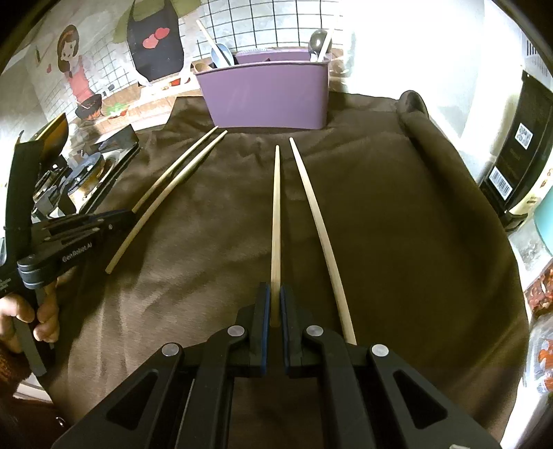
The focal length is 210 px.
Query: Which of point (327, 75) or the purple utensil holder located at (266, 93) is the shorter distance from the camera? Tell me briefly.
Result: Point (327, 75), I think.
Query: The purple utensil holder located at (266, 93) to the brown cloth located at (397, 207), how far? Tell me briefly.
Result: It comes to 213 mm.
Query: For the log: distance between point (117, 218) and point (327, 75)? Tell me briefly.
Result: Around 290 mm.
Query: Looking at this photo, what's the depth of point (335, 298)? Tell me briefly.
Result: It's roughly 138 mm from the lens.
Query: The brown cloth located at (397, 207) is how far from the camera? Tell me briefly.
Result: Its depth is about 176 mm.
